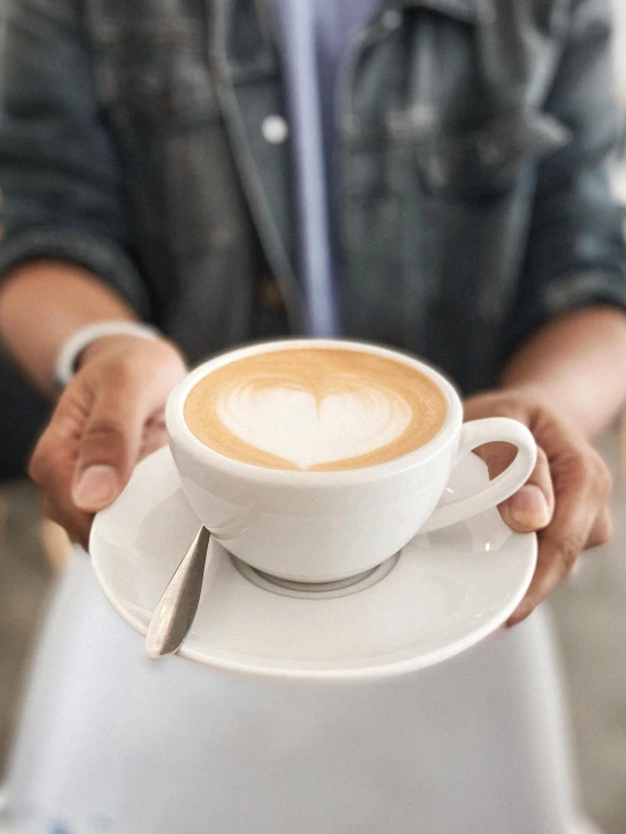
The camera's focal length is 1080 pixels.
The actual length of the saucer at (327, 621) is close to 15 cm.
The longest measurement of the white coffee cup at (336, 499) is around 12 cm.
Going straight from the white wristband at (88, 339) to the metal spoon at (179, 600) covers 24 cm.
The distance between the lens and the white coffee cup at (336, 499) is 35 cm.
